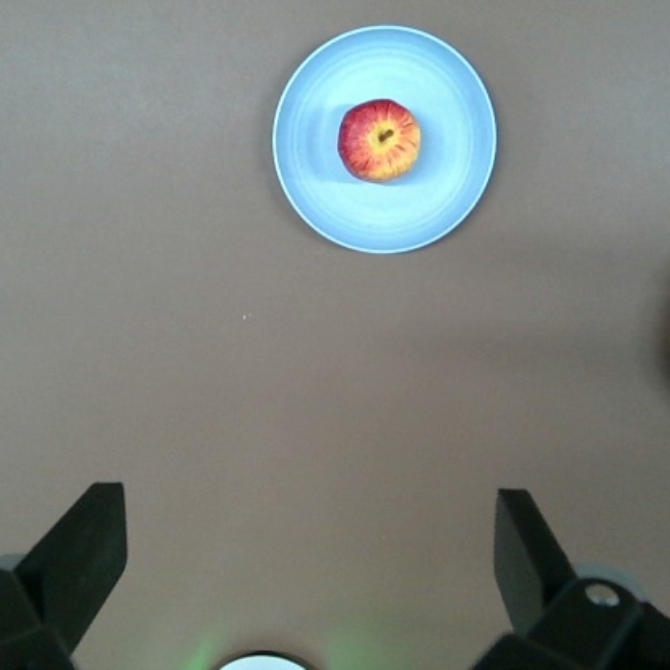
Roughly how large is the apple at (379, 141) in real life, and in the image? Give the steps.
Physical size ≈ 6.6 cm
Opposite edges: (379, 99), (379, 180)
Apparent size = 180 - 99 = 81 px
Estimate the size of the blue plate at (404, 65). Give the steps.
Physical size ≈ 19.8 cm
Opposite edges: (384, 26), (384, 252)
Apparent size = 252 - 26 = 226 px
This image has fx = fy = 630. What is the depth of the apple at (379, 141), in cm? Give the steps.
Depth = focal length × physical size / apparent size = 630 × 6.6 / 81 = 51.3 cm
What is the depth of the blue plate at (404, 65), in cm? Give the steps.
Depth = focal length × physical size / apparent size = 630 × 19.8 / 226 = 55.2 cm
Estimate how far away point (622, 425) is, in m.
0.639
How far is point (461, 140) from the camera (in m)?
0.572
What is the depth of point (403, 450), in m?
0.649
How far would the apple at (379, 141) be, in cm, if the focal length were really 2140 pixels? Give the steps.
Depth = focal length × physical size / apparent size = 2140 × 6.6 / 81 = 174.4 cm
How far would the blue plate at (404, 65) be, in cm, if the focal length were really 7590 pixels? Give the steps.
Depth = focal length × physical size / apparent size = 7590 × 19.8 / 226 = 665.0 cm
